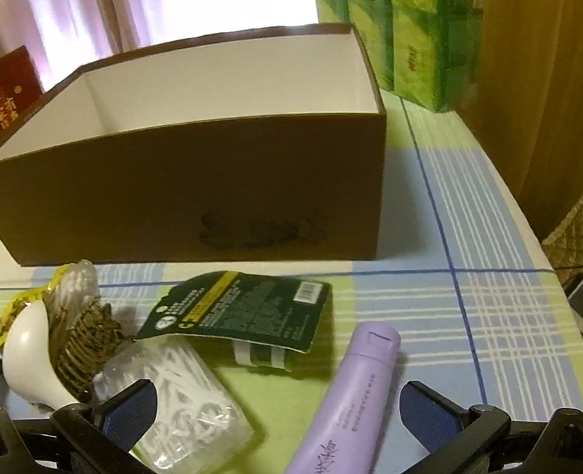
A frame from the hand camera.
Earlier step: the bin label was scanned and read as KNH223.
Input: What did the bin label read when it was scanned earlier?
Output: The bin label read KNH223.
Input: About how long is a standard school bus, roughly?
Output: About 10 to 12 metres
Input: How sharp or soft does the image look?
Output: The image looks somewhat soft, with fine details such as small print smeared.
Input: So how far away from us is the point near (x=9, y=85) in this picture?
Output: approximately 46.0 cm
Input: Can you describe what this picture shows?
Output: An open brown box with a white inside stands on a checked tablecloth, with a purple tube, a dark green packet, clear plastic packaging and other small items in front of it, and dark gripper parts along the bottom edge.
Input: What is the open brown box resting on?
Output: A checked tablecloth
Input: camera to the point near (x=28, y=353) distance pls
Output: approximately 20.4 cm
